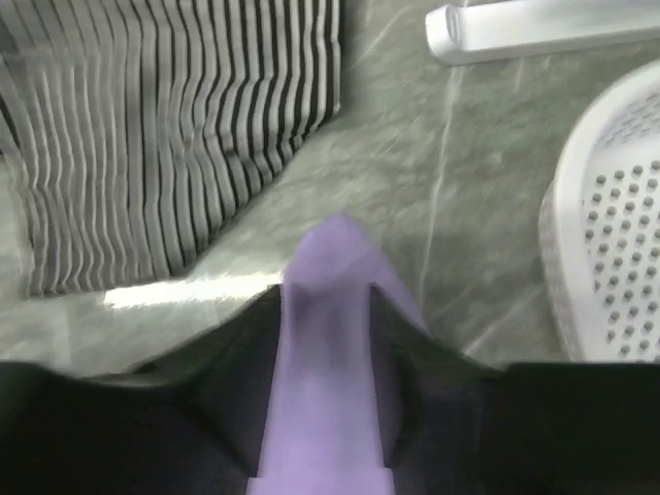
Were the photo reflected across its horizontal midline, where would the white perforated basket at (599, 222) end up, left or right?
Right.
Tapping the white perforated basket at (599, 222) on its left edge sends it which way, away from the centre or toward the centre of the image?
Away from the centre.
